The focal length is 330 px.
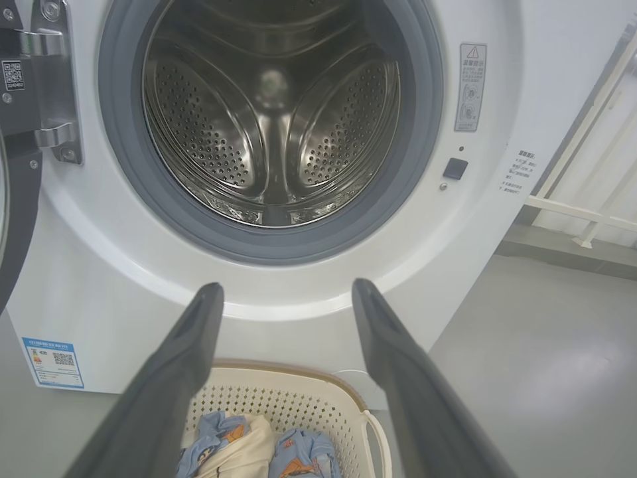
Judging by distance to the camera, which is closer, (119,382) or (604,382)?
(119,382)

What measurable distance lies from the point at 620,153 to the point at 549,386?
3.887ft

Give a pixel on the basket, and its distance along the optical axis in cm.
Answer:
(330, 398), 49.3 cm

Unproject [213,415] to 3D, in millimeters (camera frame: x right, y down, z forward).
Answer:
(-164, 278, 483)

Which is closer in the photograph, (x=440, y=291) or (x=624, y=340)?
(x=440, y=291)

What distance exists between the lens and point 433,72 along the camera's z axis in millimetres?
330

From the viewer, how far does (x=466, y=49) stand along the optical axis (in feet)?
1.065

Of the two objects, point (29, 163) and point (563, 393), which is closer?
point (29, 163)

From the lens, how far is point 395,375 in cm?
7.4

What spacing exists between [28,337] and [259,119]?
52.4 cm

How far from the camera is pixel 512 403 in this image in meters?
0.736

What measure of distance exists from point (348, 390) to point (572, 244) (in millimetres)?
1639

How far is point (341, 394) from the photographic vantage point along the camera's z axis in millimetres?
483

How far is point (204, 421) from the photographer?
473 millimetres

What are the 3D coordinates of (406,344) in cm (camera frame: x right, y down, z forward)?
(2.1, 2.6, 7.8)

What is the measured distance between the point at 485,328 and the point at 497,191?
2.326 ft

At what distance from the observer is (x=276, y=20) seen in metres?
0.555

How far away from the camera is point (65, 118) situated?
29.2 centimetres
